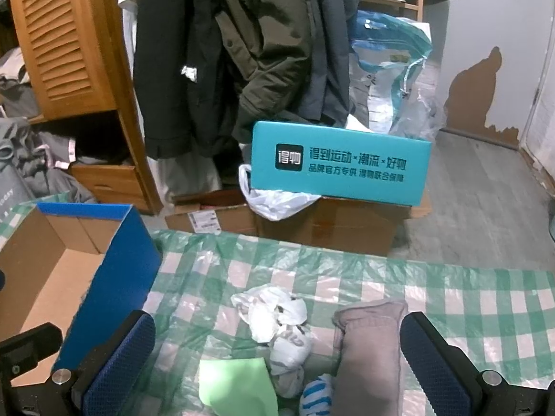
- Between the teal box and the blue-striped sock, what's closest to the camera? Return JSON.
- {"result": "blue-striped sock"}
- Set the gripper width for the teal box: how wide is it? Answer in cm. Round it. Return JSON.
- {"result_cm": 13}
- Could you estimate how far the light green cloth is from the camera? Answer in cm. Round it. Return JSON.
- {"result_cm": 27}
